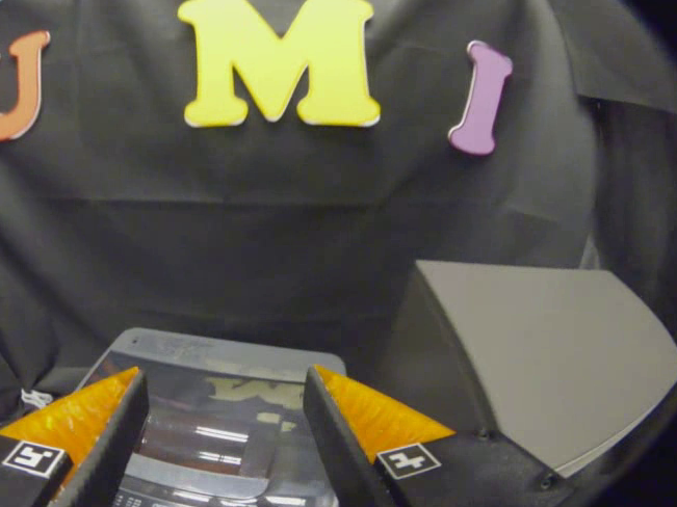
[request] Is the separation between the black cloth wall at 204,228 and the camera under 110 cm?
[reply] Yes
[request] Could you estimate how far the surface at 18,260 is from the camera, in centimeters? Roughly is fine.
[reply] 59 cm
[request] How far away does the surface at 98,239 sit from the point where this was shot, in centimeters? Roughly is fine.
[reply] 62 cm
[request] I'd like the distance from the camera to the surface at 222,86. (Unit: centimeters) Roughly is fine.
[reply] 51 cm
[request] Find the distance between the surface at 178,34 and the camera. (Unit: centimeters) Roughly is fine.
[reply] 44 cm
[request] Depth comparison between the surface at 300,219 and the surface at 436,267: which is farther?
[reply] The surface at 300,219
